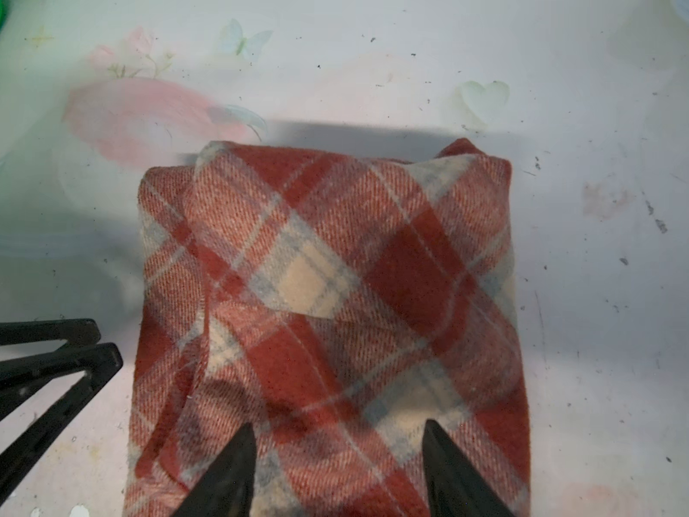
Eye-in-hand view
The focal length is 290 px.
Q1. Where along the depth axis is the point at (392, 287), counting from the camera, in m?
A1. Around 0.127 metres

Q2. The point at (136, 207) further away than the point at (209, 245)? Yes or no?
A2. Yes

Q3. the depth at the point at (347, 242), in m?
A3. Around 0.126 metres

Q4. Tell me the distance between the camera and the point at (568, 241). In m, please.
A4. Around 0.194 metres

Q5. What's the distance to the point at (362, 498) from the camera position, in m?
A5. Around 0.137 metres

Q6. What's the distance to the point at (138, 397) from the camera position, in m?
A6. Around 0.156 metres

